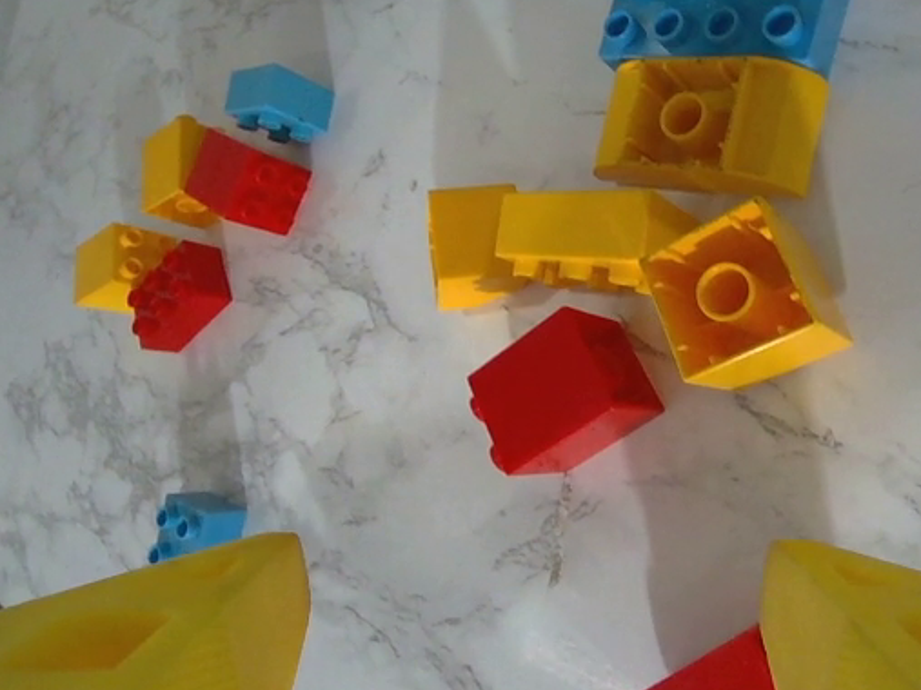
1. To crop this photo so the yellow brick seen at (722, 124) stays in but the red lego seen at (564, 391) is cut off, which side should I trim from, left or right?
left
2. After a horizontal flip of the image, would the yellow brick seen at (722, 124) sit on the right side of the red lego seen at (564, 391)?
no
3. Sharing only one half of the picture, right or left, which half would mostly show the long blue lego seen at (774, 2)?
right
